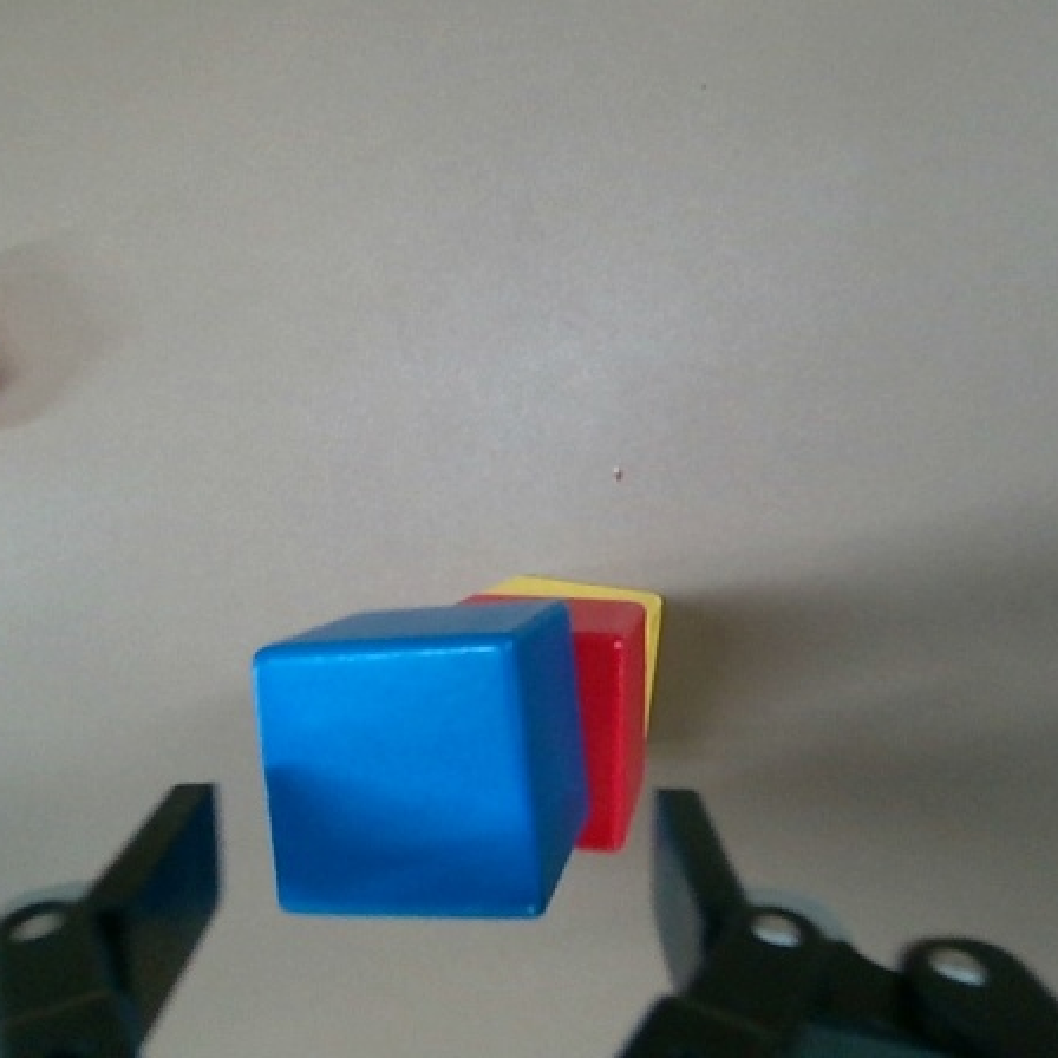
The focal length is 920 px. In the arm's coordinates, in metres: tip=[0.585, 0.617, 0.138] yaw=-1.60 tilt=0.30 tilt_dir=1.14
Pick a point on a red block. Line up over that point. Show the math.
Red block: at (605, 627)
Going straight down, the gripper lands at: (444, 827)
Offset right in the image ≈ 0.023 m
Offset up in the image ≈ 0.031 m
Image right, in the arm's axes = (cos(yaw), sin(yaw)) = (cos(-1.60), sin(-1.60)) = (-0.029, -1.000)
Image up, in the arm's axes = (-sin(yaw), cos(yaw)) = (1.000, -0.029)
Move = offset right · image right + offset up · image up = 0.023 · (-0.029, -1.000) + 0.031 · (1.000, -0.029) = (0.030, -0.024) m
Target = tip + move = (0.585, 0.617) + (0.030, -0.024) = (0.615, 0.593) m
Length of the move = √(0.030² + (-0.024)²) = 0.038 m
Lined up before moving (within 0.02 m)? 0.038 ≥ 0.02, so no
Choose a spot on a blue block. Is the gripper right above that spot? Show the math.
Blue block: at (421, 728)
Going straight down, the gripper lands at: (444, 827)
Offset right in the image ≈ 0.001 m
Offset up in the image ≈ 0.022 m
Image right, in the arm's axes = (cos(yaw), sin(yaw)) = (cos(-1.60), sin(-1.60)) = (-0.029, -1.000)
Image up, in the arm's axes = (-sin(yaw), cos(yaw)) = (1.000, -0.029)
Move = offset right · image right + offset up · image up = 0.001 · (-0.029, -1.000) + 0.022 · (1.000, -0.029) = (0.022, -0.002) m
Target = tip + move = (0.585, 0.617) + (0.022, -0.002) = (0.607, 0.615) m
Length of the move = √(0.022² + (-0.002)²) = 0.022 m
Lined up (within 0.02 m)? 0.022 ≥ 0.02, so no
